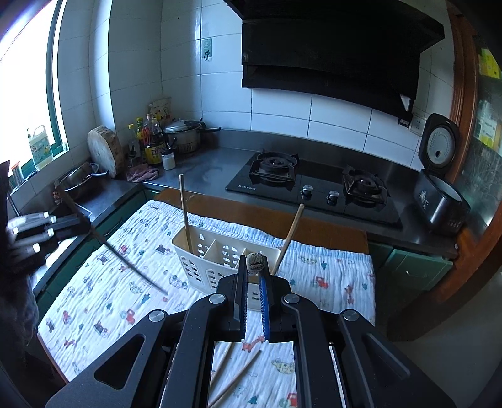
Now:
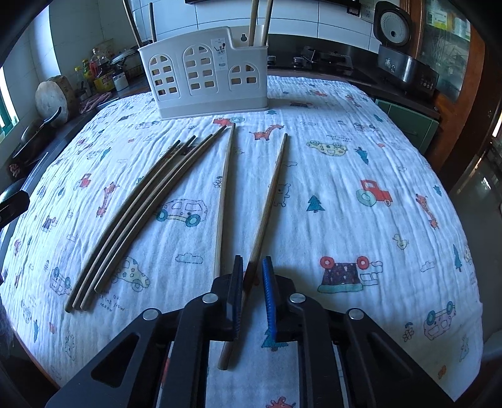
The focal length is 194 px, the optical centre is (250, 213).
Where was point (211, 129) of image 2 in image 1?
hidden
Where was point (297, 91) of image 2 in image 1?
[304, 280]
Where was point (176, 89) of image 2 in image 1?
[201, 280]
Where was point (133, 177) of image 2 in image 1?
hidden
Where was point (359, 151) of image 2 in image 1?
hidden
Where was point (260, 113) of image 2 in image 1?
[258, 315]
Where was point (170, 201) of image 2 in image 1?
hidden
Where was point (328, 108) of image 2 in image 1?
hidden
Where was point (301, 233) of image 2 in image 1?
out of view
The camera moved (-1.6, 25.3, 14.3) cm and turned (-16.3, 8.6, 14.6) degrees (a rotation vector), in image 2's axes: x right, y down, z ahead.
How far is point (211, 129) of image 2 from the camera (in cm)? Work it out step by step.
Match in image 1: hidden, so can't triangulate
Estimated depth ≈ 24.1 cm
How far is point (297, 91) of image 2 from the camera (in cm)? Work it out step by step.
Match in image 1: (304, 280)
Lens distortion: too large to triangulate
Estimated depth ≈ 33.2 cm
